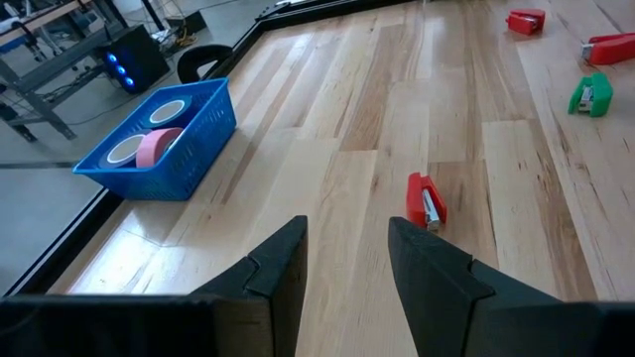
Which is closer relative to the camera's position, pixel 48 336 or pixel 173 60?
pixel 48 336

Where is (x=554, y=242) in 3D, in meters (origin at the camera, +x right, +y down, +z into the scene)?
(0.142, 0.037, 0.192)

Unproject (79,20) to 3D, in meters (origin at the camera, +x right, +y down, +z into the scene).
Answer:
(-2.372, -1.602, 3.149)

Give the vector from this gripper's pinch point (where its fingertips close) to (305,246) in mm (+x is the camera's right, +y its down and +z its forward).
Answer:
(-14, 0, -16)

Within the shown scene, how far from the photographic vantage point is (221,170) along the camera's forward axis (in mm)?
344

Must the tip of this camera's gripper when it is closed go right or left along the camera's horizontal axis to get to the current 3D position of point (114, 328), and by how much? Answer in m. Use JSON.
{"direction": "left", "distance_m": 0.033}

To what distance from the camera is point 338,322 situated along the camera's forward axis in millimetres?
194

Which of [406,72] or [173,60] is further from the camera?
[173,60]

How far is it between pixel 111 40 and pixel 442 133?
3464 mm

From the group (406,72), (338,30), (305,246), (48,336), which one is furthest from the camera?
(338,30)

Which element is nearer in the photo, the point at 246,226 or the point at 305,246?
the point at 305,246

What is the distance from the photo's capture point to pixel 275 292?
6.2cm

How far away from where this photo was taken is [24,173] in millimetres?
2534

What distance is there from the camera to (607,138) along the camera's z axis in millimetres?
235

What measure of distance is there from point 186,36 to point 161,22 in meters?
0.351

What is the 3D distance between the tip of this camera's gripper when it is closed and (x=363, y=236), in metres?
0.128

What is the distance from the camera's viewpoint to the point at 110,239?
1.024ft

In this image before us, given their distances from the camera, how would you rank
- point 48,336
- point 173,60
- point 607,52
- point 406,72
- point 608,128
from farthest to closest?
point 173,60
point 406,72
point 607,52
point 608,128
point 48,336

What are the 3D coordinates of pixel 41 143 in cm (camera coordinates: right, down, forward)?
(-249.9, -34.7, 285.6)

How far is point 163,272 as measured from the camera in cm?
26.3

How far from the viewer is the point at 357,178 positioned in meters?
0.277

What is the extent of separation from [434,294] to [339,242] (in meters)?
0.164

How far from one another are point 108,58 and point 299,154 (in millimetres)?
3302

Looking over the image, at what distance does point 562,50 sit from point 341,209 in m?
0.288

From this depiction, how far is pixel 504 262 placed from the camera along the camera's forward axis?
0.630 feet

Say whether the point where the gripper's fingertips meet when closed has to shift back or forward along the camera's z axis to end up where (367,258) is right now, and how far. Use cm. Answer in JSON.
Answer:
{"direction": "forward", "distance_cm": 11.0}

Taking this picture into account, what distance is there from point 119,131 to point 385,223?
0.308 m
